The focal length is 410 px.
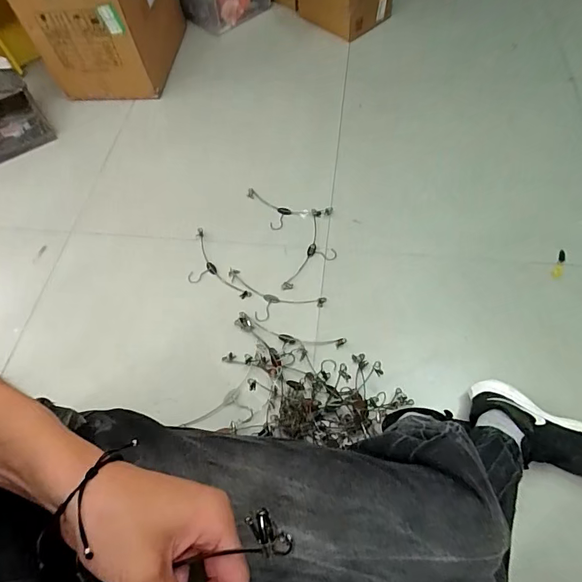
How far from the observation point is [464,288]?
1.061 m

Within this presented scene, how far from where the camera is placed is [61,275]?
1.115 metres

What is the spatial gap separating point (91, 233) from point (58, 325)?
32.5cm

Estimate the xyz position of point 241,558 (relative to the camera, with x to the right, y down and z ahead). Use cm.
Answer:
(-3.3, 17.5, 26.8)

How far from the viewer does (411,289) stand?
105.5 centimetres

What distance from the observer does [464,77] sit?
1456mm

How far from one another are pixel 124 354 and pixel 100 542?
2.594 feet

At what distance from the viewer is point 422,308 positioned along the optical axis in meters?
1.013

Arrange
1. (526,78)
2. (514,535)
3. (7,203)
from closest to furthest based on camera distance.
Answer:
(514,535) → (7,203) → (526,78)

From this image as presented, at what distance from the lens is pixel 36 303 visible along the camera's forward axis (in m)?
1.057

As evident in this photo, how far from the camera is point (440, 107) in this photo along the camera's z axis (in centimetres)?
144.6

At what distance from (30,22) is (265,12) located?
2.940 feet

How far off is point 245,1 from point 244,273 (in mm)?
1316

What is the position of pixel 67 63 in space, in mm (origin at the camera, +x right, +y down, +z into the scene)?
(-747, -758, 1364)

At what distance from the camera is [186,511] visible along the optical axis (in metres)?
0.258

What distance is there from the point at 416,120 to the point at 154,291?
3.465ft

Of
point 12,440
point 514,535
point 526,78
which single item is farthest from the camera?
point 526,78

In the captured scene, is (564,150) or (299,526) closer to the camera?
(299,526)

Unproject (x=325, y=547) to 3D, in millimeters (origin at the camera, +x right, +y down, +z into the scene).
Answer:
(28, 208, 333)

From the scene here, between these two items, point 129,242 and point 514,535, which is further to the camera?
point 129,242

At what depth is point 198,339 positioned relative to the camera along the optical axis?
1009mm

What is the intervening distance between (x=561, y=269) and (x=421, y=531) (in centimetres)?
96.0
